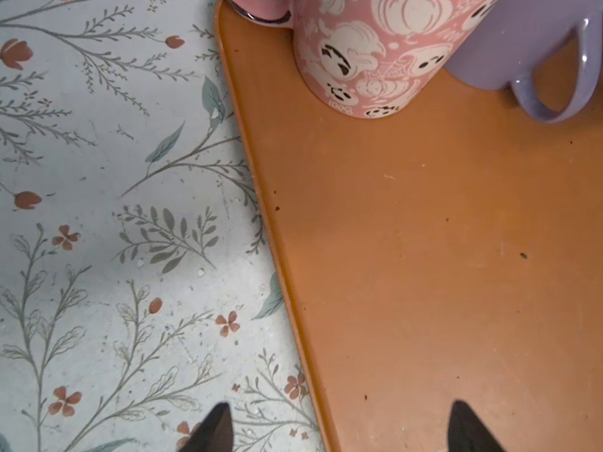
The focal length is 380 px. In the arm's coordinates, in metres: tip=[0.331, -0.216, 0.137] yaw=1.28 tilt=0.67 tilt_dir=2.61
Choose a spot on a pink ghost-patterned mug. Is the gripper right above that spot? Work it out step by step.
Pink ghost-patterned mug: at (388, 16)
Spot straight below the gripper: (297, 351)
Gap right in the picture ≈ 0.024 m
Gap up in the picture ≈ 0.124 m
Picture right, in the arm's axes = (cos(yaw), sin(yaw)) = (cos(1.28), sin(1.28)) = (0.287, 0.958)
Picture up, in the arm's axes = (-sin(yaw), cos(yaw)) = (-0.958, 0.287)
Move = gap right × picture right + gap up × picture up = 0.024 × (0.287, 0.958) + 0.124 × (-0.958, 0.287) = (-0.112, 0.059) m
New position = tip + move = (0.331, -0.216) + (-0.112, 0.059) = (0.219, -0.157) m
Distance to move = √((-0.112)² + 0.059²) = 0.127 m
Lined up (within 0.02 m)? 0.127 ≥ 0.02, so no
